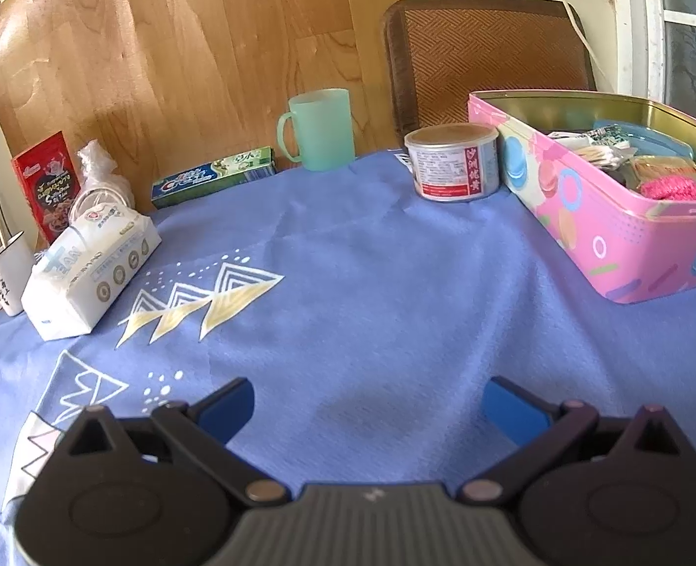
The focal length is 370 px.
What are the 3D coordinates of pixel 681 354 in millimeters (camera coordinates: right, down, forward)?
(181, 38, 135)

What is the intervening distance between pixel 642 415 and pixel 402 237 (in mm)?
217

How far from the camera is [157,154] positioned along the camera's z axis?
521mm

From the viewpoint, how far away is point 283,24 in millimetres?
430

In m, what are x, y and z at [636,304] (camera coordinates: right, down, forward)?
(0.173, 0.012, 0.170)

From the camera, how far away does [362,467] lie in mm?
139

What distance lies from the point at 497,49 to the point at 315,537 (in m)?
0.60

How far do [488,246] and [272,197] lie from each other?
26.2 cm

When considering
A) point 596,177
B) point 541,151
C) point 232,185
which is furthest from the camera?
point 232,185

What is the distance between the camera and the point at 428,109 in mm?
490

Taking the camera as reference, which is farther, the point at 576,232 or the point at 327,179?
the point at 327,179

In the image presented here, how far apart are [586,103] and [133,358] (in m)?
0.56

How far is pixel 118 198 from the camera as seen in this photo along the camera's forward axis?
1.339 ft

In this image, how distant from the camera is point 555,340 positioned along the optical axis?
16.3 cm

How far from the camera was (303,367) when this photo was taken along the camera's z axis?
191 millimetres

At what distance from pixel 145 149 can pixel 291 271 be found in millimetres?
443

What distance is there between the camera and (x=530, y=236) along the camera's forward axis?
23.7 centimetres

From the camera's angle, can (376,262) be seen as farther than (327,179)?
No

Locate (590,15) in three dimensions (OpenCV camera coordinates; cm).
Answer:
(42.1, -49.0, 41.4)

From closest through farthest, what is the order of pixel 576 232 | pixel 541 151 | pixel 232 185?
pixel 576 232
pixel 541 151
pixel 232 185

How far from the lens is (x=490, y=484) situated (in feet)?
0.18

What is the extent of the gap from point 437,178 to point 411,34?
299 millimetres

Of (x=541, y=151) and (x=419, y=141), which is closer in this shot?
(x=541, y=151)
